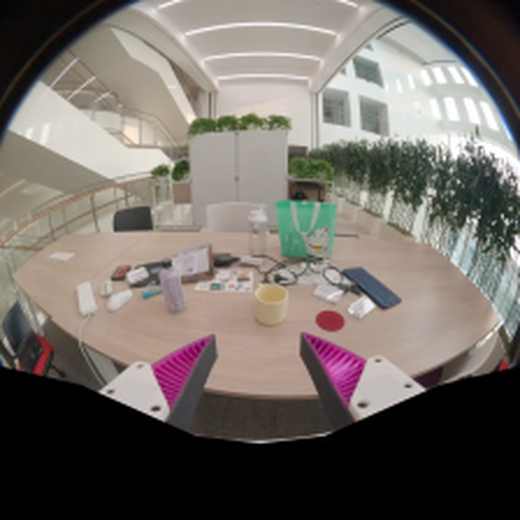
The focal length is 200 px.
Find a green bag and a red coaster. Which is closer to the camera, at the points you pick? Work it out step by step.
Green bag: at (305, 228), depth ≈ 88.0 cm
Red coaster: at (328, 321), depth ≈ 57.0 cm
Compare the depths: 57.0 < 88.0
Closer: red coaster
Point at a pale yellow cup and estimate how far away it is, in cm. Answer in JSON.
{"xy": [272, 305], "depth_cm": 53.1}
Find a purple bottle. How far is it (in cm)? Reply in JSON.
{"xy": [168, 277], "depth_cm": 53.8}
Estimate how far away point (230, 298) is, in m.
0.68
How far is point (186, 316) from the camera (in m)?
0.58
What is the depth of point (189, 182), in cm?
307.5
